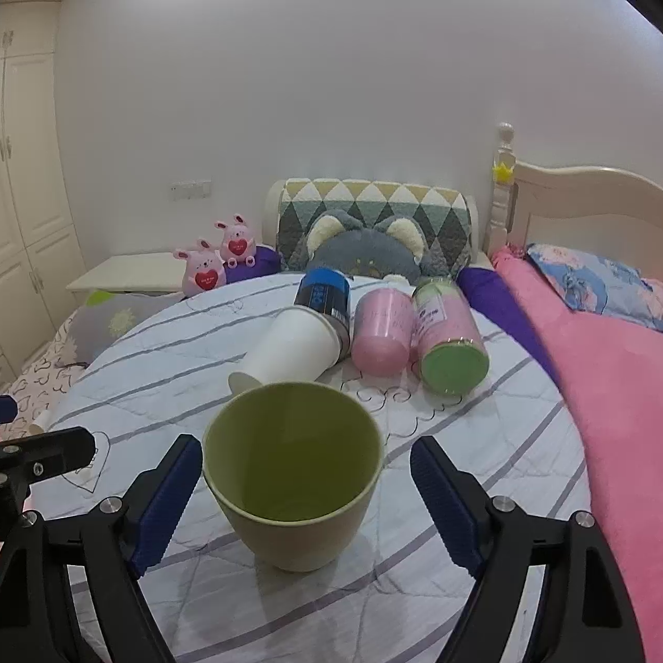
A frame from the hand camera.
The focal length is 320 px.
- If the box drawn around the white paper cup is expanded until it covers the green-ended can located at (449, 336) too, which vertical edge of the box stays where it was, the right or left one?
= left
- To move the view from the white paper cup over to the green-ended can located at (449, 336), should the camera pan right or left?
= right
